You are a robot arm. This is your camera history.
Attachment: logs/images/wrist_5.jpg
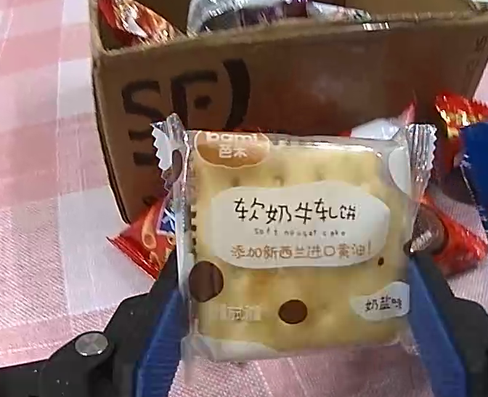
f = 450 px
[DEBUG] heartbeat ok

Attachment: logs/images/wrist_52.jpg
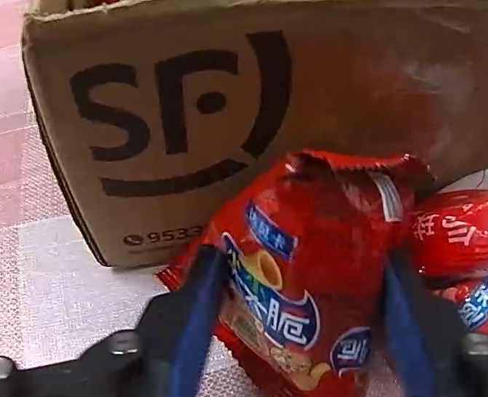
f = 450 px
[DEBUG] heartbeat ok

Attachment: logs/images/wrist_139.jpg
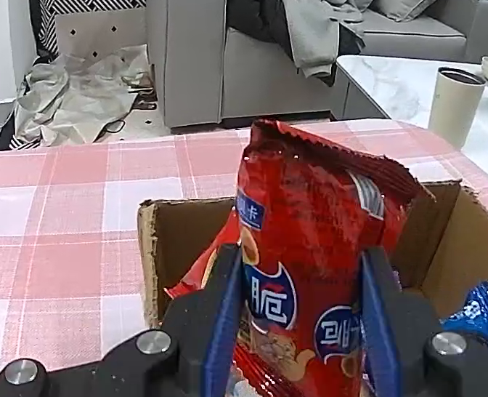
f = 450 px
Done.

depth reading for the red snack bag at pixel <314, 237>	0.112 m.
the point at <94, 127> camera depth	1.774 m.
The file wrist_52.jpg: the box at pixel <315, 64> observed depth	0.118 m.
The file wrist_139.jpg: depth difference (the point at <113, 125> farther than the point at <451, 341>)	1.729 m.
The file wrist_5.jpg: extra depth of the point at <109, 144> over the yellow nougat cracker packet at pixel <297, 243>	0.126 m.
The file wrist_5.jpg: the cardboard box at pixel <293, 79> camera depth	0.232 m.
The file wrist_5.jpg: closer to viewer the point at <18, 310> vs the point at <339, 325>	The point at <339, 325>.
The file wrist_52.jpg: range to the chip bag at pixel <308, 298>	0.110 m.
